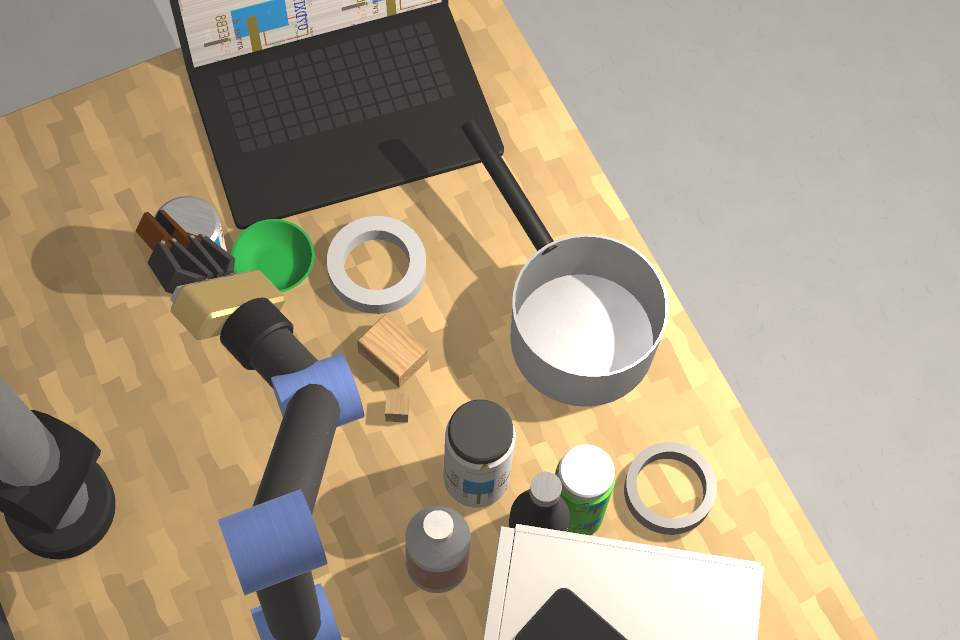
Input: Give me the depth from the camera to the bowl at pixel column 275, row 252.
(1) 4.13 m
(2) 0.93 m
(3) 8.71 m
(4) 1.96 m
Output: (4)
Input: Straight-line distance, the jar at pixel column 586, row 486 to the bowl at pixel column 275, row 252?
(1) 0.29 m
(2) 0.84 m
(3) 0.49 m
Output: (3)
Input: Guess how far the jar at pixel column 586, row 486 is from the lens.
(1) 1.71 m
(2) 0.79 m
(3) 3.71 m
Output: (1)
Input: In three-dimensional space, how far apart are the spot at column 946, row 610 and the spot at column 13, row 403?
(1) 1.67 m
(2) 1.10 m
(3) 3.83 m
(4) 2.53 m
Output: (1)
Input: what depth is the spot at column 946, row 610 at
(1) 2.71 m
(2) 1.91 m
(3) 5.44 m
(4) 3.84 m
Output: (1)
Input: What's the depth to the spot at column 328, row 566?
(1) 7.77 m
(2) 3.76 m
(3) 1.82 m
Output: (3)
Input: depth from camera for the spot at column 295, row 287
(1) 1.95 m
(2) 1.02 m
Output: (1)
